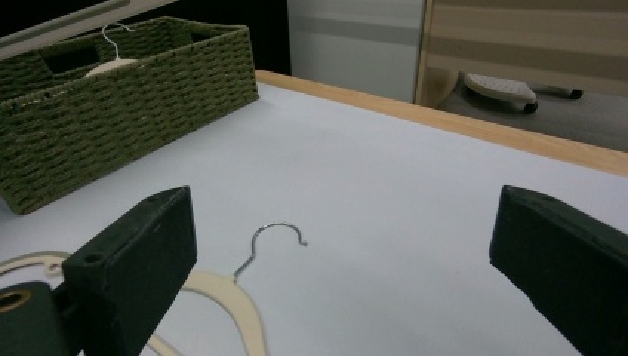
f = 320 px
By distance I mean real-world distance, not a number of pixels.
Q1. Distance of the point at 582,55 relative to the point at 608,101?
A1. 0.870 m or so.

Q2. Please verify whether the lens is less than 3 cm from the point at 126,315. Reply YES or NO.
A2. NO

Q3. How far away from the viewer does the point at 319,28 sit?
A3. Close to 1.553 m.

